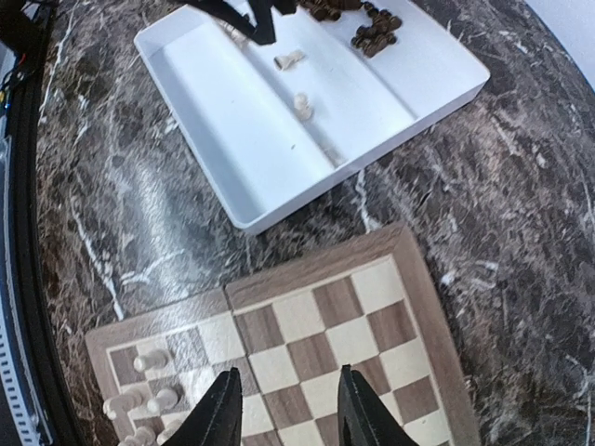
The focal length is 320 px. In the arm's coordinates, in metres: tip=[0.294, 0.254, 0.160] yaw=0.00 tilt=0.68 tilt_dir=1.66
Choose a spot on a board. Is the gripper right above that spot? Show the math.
Board: at (356, 304)
Where the gripper would land: (303, 339)
Error right in the picture ≈ 0.037 m
Error up in the picture ≈ 0.024 m
Picture right, in the arm's axes = (cos(yaw), sin(yaw)) = (cos(0.00), sin(0.00)) = (1.000, 0.000)
Picture up, in the arm's axes = (-sin(yaw), cos(yaw)) = (0.000, 1.000)
Move = error right × picture right + error up × picture up = 0.037 × (1.000, 0.000) + 0.024 × (0.000, 1.000) = (0.037, 0.024) m
New position = tip + move = (0.294, 0.254) + (0.037, 0.024) = (0.331, 0.278) m
Distance to move = √(0.037² + 0.024²) = 0.044 m
Lined up (within 0.02 m)? 0.044 ≥ 0.02, so no
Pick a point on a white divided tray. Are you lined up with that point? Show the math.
White divided tray: at (267, 162)
Where the gripper would land: (303, 339)
Error right in the picture ≈ -0.030 m
Error up in the picture ≈ 0.143 m
Picture right, in the arm's axes = (cos(yaw), sin(yaw)) = (cos(0.00), sin(0.00)) = (1.000, 0.000)
Picture up, in the arm's axes = (-sin(yaw), cos(yaw)) = (0.000, 1.000)
Move = error right × picture right + error up × picture up = -0.030 × (1.000, 0.000) + 0.143 × (0.000, 1.000) = (-0.030, 0.143) m
New position = tip + move = (0.294, 0.254) + (-0.030, 0.143) = (0.264, 0.397) m
Distance to move = √((-0.030)² + 0.143²) = 0.146 m
Lined up (within 0.02 m)? 0.146 ≥ 0.02, so no
